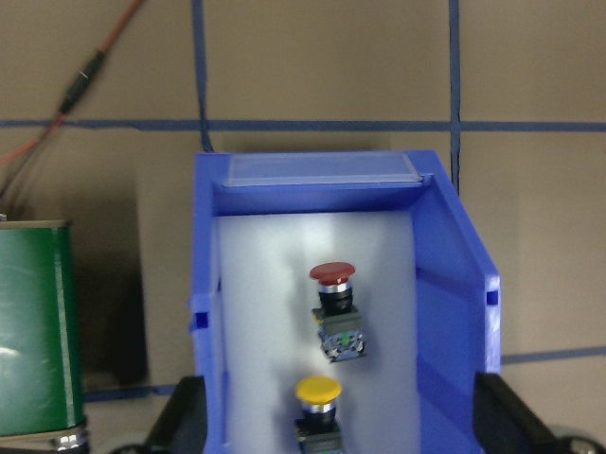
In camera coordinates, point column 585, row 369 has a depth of 46.5 cm.
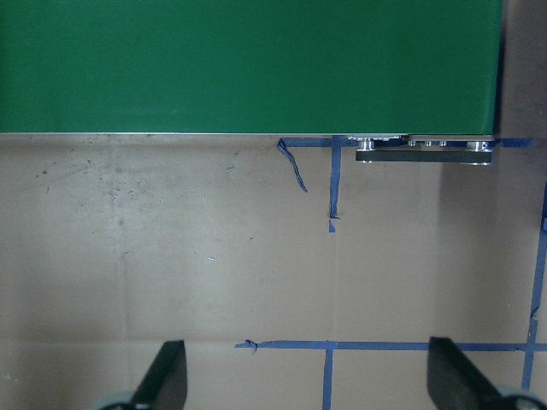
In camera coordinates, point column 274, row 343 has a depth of 47.6 cm.
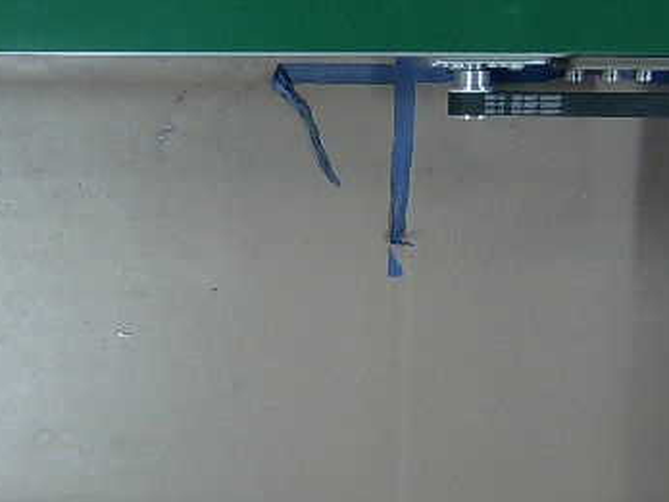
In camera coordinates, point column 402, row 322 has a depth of 46.3 cm.
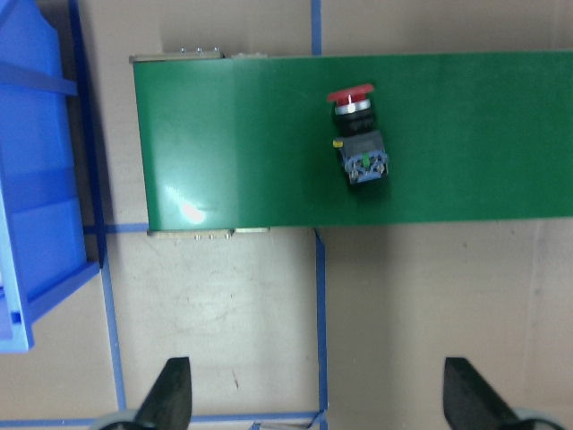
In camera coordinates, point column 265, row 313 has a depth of 47.5 cm.
